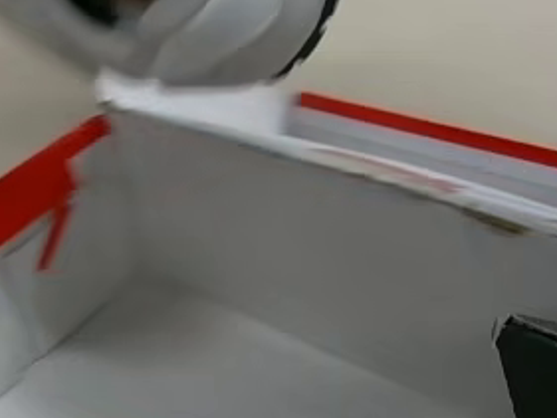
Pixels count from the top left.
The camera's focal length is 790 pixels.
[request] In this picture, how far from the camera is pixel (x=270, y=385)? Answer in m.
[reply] 0.288
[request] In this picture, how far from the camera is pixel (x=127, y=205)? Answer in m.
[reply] 0.328
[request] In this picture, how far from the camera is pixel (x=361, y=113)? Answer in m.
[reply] 0.410
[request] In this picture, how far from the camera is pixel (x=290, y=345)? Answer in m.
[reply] 0.304
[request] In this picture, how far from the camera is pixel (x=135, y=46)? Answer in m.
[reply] 0.202
